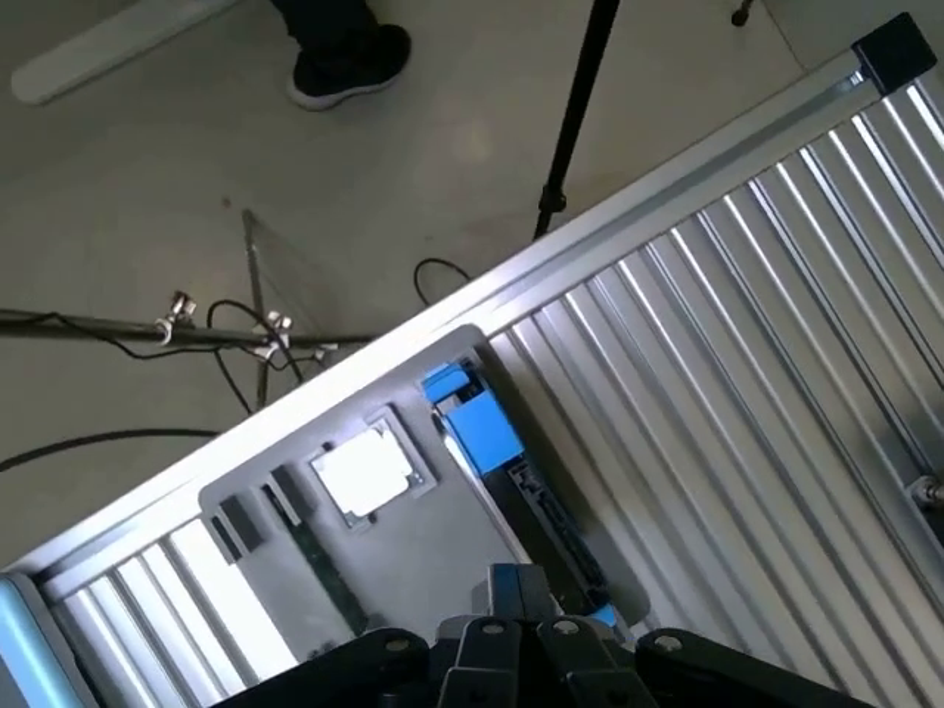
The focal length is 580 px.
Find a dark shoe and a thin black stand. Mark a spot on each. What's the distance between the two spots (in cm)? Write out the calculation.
Dark shoe: at (347, 59), depth ~ 115.9 cm
Thin black stand: at (575, 133), depth ~ 62.7 cm
Difference in the image plane ~ 51.0 cm
Depth difference = 115.9 - 62.7 = 53.2 cm
Distance = sqrt(difference in the image plane**2 + depth difference**2) = sqrt(51.0**2 + 53.2**2) = 73.7 cm
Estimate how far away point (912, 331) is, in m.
0.37
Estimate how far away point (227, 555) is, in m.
0.34
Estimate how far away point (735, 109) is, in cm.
119.8
